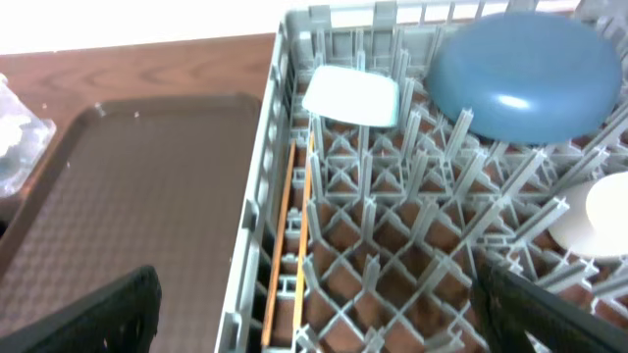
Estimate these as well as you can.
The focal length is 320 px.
the chopsticks @ (x=279, y=245) z distance from camera	35 centimetres.
left/right shift for the chopsticks @ (x=279, y=245)	Left 4 centimetres.
